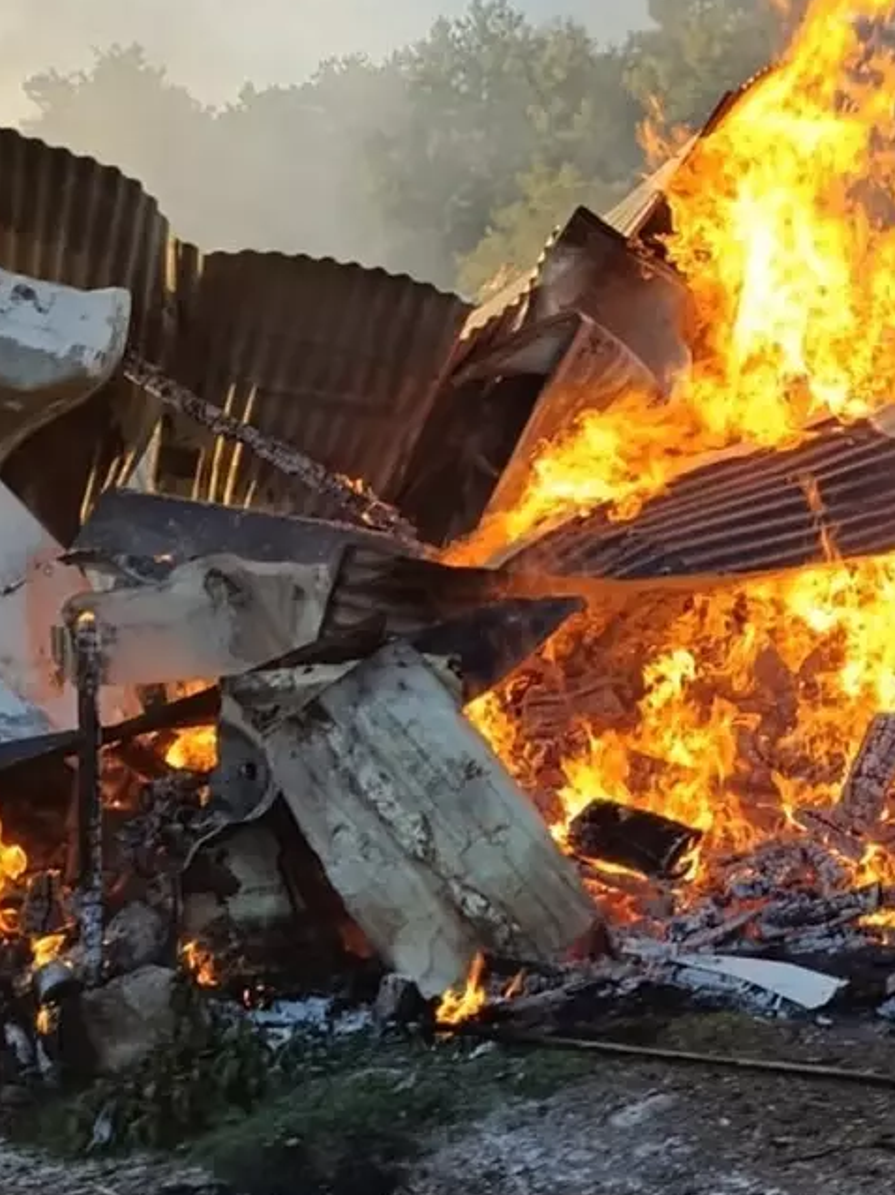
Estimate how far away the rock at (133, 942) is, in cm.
656.6
